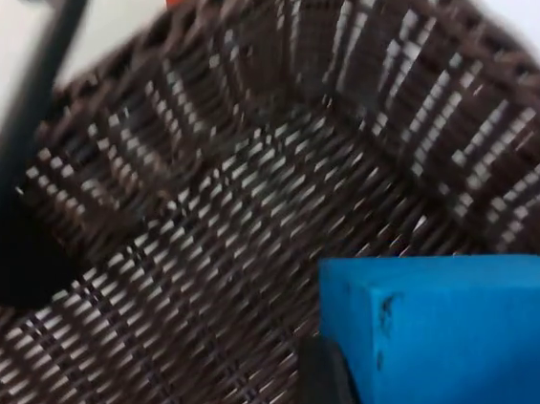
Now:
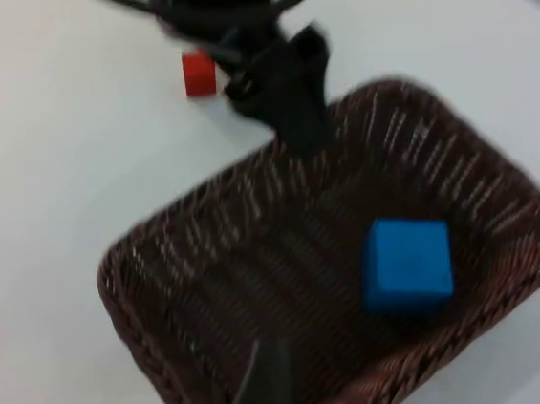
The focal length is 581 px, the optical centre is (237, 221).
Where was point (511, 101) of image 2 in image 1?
out of view
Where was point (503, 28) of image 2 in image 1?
out of view
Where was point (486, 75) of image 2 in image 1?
out of view
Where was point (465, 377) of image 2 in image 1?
out of view
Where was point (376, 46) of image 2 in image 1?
out of view
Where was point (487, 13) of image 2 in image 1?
out of view
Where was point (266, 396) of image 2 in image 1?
on the gripper
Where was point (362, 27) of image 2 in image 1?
out of view
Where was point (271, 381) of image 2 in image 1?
on the gripper
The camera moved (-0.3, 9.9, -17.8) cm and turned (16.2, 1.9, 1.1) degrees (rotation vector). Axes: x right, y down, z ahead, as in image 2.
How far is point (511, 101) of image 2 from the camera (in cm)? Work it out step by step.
Match in image 1: out of view, so can't triangulate
Estimated depth: about 54.8 cm
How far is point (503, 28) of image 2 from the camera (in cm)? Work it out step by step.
Match in image 1: out of view, so can't triangulate
Estimated depth: about 59.2 cm
